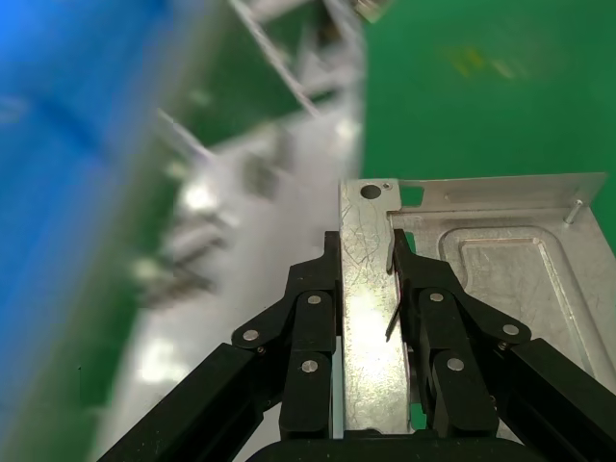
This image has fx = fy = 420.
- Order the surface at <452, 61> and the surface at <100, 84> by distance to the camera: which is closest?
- The surface at <100, 84>.
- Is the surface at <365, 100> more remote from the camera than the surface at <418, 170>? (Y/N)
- Y.
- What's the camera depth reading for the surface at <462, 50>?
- About 53.5 cm.
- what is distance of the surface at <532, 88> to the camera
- About 44.4 cm.
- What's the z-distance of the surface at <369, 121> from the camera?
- About 54.6 cm.
